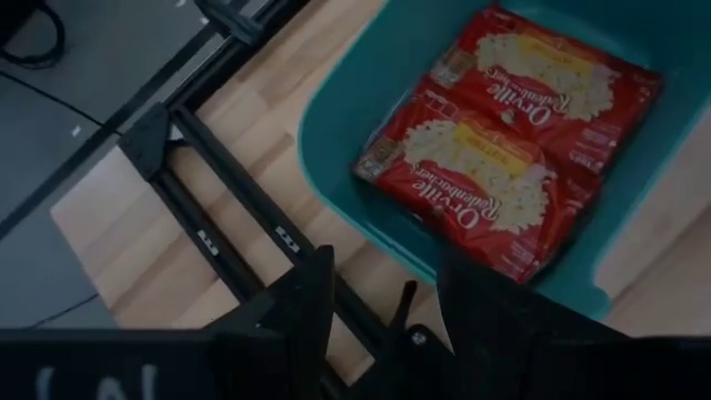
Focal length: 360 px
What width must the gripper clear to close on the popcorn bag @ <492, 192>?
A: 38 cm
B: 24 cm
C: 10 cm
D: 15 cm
C
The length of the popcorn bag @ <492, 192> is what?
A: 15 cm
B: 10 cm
A
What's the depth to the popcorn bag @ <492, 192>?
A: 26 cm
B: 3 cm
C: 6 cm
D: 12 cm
A
